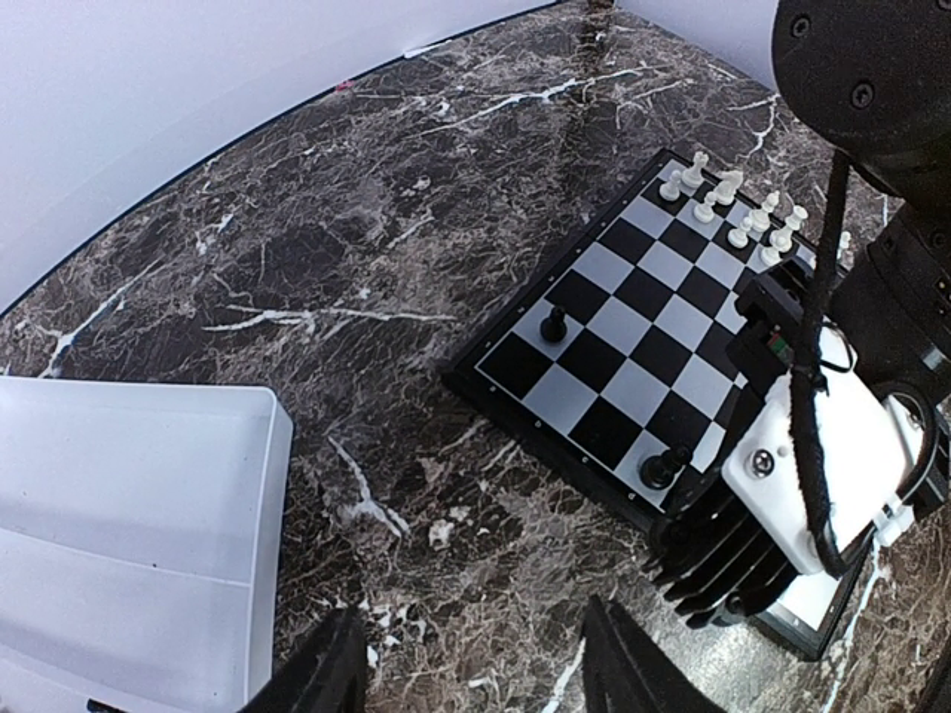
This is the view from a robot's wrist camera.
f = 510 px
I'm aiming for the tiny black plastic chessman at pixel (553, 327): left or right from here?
Right
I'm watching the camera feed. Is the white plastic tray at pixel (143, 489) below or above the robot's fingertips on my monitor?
Above
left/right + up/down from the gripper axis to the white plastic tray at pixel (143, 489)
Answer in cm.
Left by 19.7 cm, then down by 9.1 cm
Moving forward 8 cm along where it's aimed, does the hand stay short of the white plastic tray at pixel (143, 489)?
Yes
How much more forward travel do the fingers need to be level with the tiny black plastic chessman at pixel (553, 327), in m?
0.209 m
